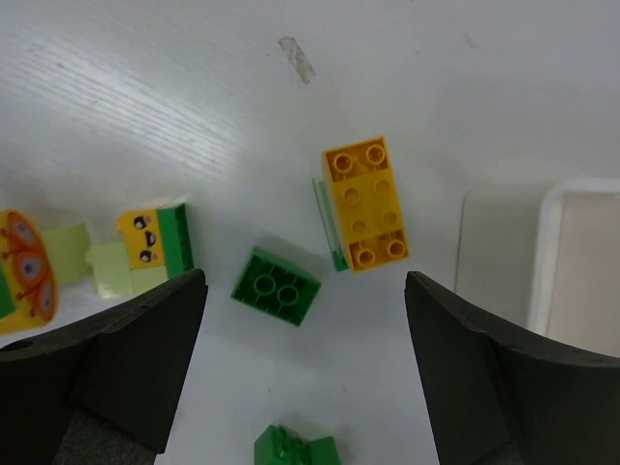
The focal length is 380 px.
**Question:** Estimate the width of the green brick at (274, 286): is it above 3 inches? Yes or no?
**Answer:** no

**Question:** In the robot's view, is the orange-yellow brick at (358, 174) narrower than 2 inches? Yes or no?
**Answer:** yes

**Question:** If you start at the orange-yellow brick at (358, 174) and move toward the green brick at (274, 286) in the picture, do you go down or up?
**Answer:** down

